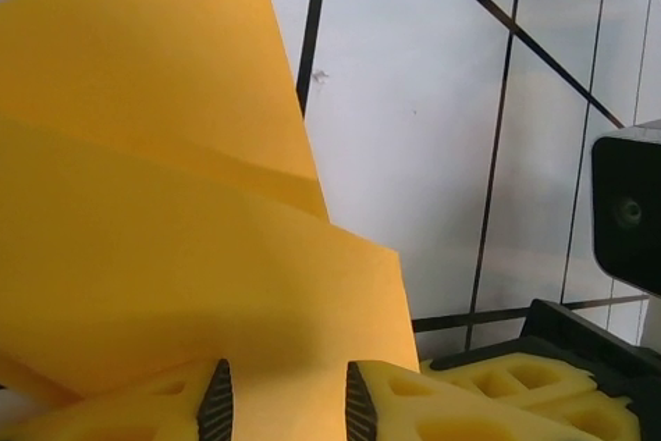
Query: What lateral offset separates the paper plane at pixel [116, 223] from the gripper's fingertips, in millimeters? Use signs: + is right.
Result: -24
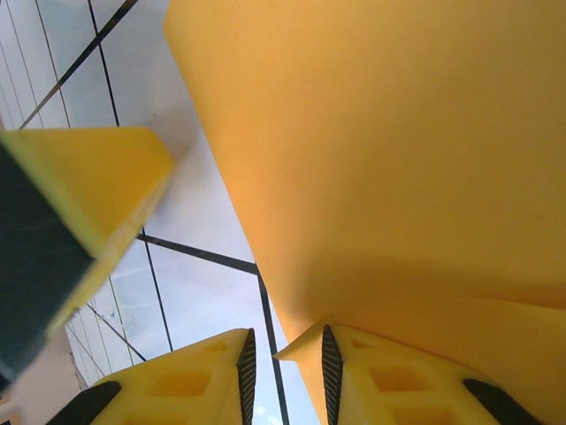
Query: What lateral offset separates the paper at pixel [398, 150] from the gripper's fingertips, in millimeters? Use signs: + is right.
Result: +21
